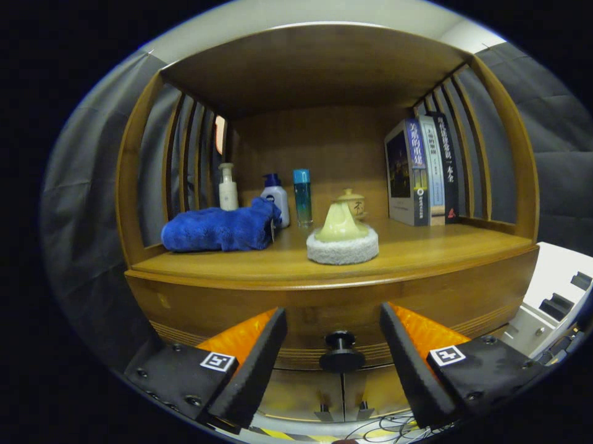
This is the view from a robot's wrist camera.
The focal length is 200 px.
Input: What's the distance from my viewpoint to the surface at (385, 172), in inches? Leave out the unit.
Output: 19.4
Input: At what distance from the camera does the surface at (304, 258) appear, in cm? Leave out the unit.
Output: 21.9
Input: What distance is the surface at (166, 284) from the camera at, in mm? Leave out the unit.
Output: 184
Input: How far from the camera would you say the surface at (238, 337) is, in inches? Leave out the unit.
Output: 4.0
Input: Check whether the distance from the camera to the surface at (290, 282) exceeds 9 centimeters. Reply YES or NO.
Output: YES
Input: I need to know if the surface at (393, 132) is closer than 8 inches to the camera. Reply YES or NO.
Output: NO
